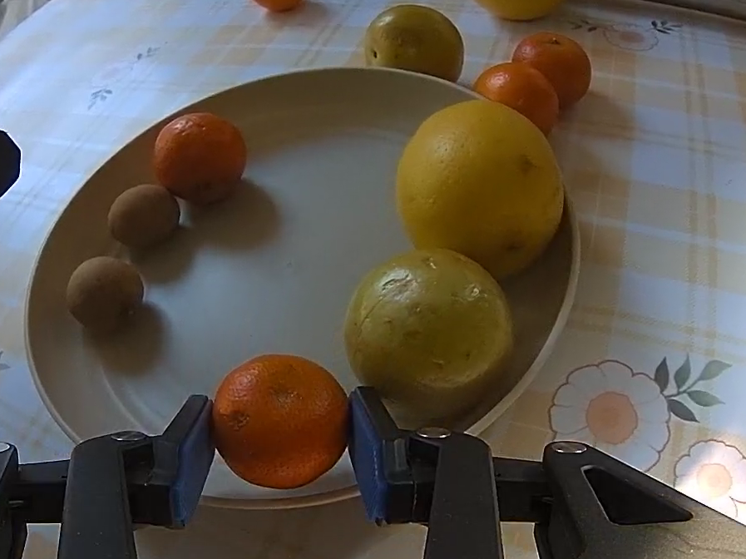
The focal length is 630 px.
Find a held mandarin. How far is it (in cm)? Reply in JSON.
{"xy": [280, 420], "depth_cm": 12.2}
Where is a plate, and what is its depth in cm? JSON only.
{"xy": [301, 172], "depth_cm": 26.1}
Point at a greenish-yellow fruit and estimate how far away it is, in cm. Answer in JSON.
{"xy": [427, 324], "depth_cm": 15.2}
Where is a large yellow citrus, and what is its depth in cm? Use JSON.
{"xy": [479, 186], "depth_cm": 16.9}
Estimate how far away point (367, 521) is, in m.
0.167
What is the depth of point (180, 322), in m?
0.226
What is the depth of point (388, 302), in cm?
15.8
